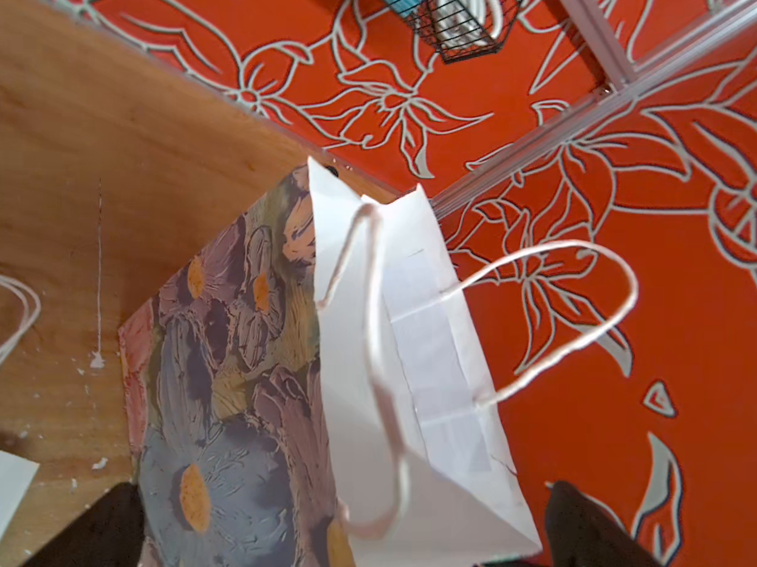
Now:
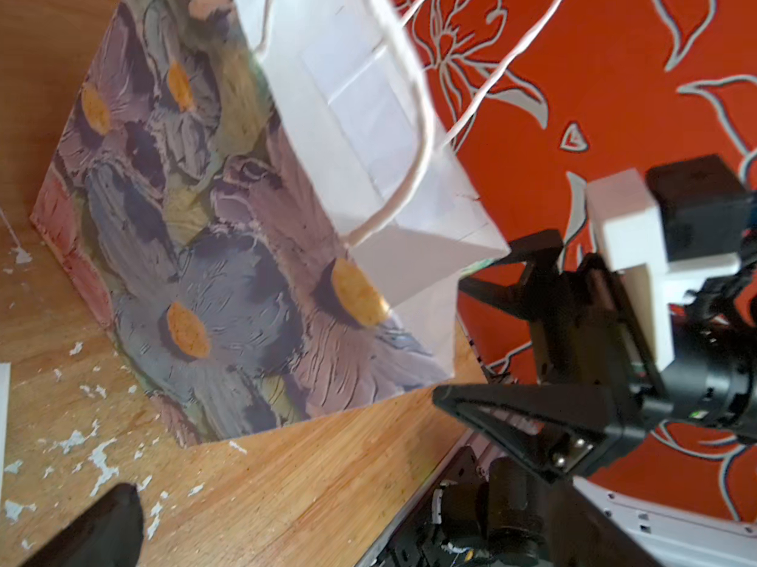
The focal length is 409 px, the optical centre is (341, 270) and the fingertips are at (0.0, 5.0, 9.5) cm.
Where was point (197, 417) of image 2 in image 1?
out of view
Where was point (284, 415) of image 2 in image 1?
out of view
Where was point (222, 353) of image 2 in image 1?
[216, 537]
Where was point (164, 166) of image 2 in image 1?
[228, 345]
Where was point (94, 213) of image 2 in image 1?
[163, 352]
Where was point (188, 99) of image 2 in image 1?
[263, 304]
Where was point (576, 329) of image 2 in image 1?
out of view
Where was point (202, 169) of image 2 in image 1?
[256, 362]
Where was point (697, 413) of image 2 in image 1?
out of view
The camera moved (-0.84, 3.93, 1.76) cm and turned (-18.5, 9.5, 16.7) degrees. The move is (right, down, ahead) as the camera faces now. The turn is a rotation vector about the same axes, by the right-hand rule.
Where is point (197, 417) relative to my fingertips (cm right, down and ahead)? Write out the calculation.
In image 1: out of view, so can't triangulate
Depth by eye ≈ 28.6 cm
Right of the camera ≈ -10.1 cm
Down from the camera ≈ 9.7 cm
From the fingertips = (right, down, depth) - fingertips = (-10.1, 9.7, 28.6) - (0.0, 5.0, 9.5) = (-10.1, 4.7, 19.1) cm
Between the fingers? no
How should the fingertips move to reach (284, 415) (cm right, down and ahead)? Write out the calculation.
In image 1: out of view, so can't triangulate
Depth by eye ≈ 21.6 cm
Right of the camera ≈ -3.0 cm
Down from the camera ≈ 7.2 cm
From the fingertips = (right, down, depth) - fingertips = (-3.0, 7.2, 21.6) - (0.0, 5.0, 9.5) = (-3.0, 2.2, 12.1) cm
Between the fingers? no
